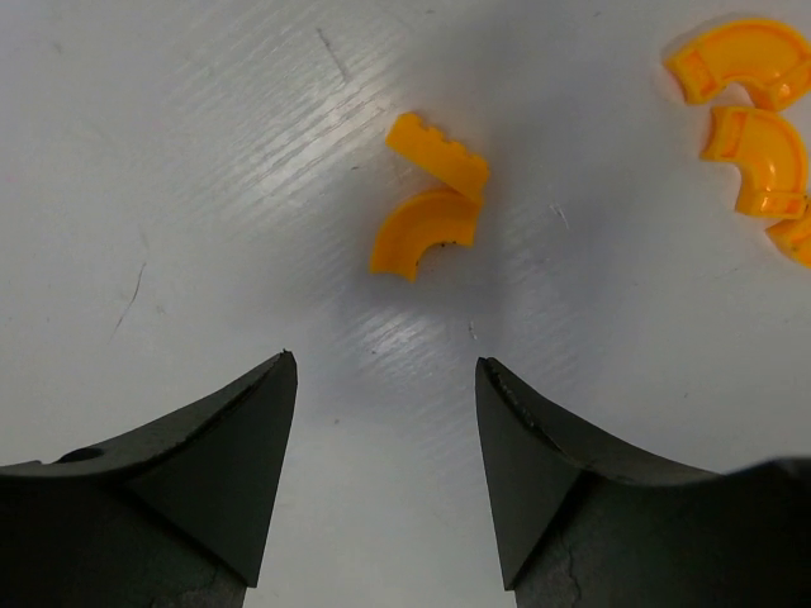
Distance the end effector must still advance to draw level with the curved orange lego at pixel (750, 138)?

5.3 cm

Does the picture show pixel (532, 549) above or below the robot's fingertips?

Below

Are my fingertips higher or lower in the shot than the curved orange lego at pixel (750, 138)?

Lower

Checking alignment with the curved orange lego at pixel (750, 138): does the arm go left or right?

Right

